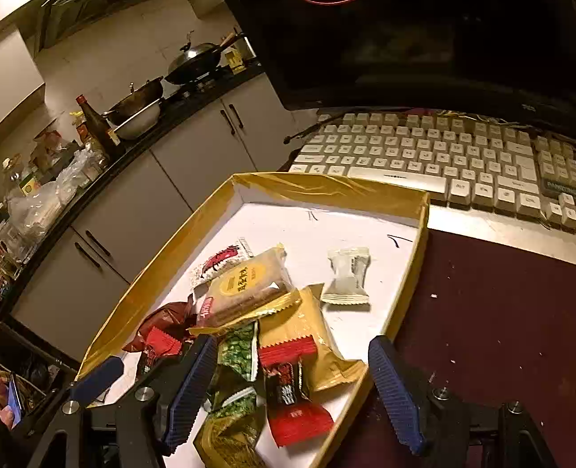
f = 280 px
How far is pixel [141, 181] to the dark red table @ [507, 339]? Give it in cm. 103.1 cm.
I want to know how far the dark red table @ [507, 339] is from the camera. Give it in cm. 13.7 cm.
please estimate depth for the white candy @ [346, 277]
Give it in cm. 19.7 cm.
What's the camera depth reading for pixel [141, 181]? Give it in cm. 87.1 cm.
